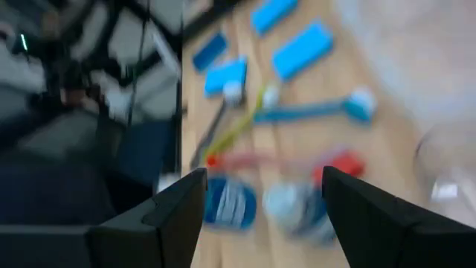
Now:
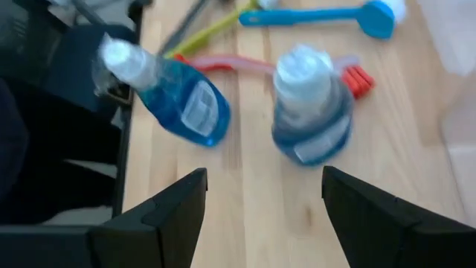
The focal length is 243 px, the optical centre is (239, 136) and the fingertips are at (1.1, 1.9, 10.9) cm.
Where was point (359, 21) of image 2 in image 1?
[345, 112]
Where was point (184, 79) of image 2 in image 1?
[216, 181]
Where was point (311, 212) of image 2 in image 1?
out of view
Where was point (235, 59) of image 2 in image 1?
[253, 155]
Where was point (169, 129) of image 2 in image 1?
[211, 227]
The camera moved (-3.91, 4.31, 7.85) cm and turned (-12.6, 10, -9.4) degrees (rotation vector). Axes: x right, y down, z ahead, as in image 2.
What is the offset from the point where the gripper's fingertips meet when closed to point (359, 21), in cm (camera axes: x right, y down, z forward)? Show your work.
Match in image 1: (345, 112)
Lens distortion: small
Corrected for the turn = (345, 112) rotated by (12.6, -10, 9.4) degrees = (307, 73)
Shift in x = 307 - 359 = -52 px
Pixels from centre = 307 - 239 = 68 px
Depth = (focal length · move right - pixels from centre · move ahead) / shift = (243 · (-3.91) - 68 · 7.85) / (-52) = (-950.13 - 533.8) / (-52) = -1483.93 / (-52) = 28.5 cm
Right of the camera ≈ 14.3 cm
Down from the camera ≈ -13.7 cm
From the fingertips = (right, down, depth) - fingertips = (14.3, -13.7, 28.5) - (1.1, 1.9, 10.9) = (13.2, -15.6, 17.6) cm
Is that point where the fingertips would close? no
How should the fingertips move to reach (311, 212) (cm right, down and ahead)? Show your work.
Match in image 1: out of view, so can't triangulate
Estimated depth ≈ 25.6 cm
Right of the camera = (x - centre x) · depth / focal length = (311 - 239) · 25.6 / 243 = 7.6 cm
Down from the camera = (y - centre y) · depth / focal length = (212 - 136) · 25.6 / 243 = 8.0 cm
From the fingertips = (right, down, depth) - fingertips = (7.6, 8.0, 25.6) - (1.1, 1.9, 10.9) = (6.5, 6.1, 14.7) cm
Is that point where the fingertips would close? no
